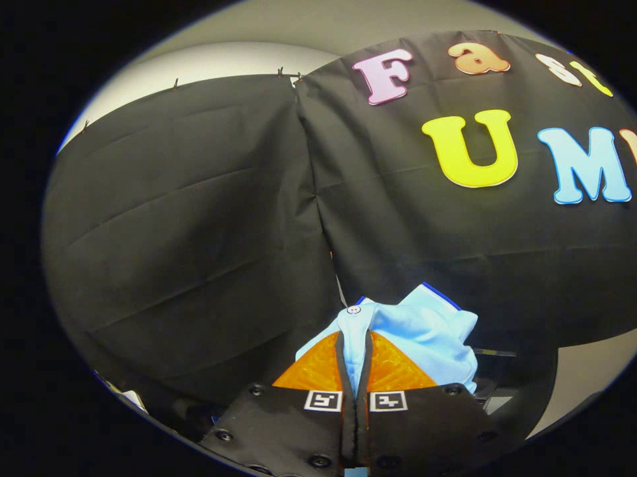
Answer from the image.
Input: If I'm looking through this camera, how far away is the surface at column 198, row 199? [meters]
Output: 0.659 m
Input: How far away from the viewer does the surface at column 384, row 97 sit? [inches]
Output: 26.0 in
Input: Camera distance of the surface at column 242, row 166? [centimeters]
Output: 75.2 cm
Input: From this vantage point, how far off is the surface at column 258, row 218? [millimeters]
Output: 777 mm
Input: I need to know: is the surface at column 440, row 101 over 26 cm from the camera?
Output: yes
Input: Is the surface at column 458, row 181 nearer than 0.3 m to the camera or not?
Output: no
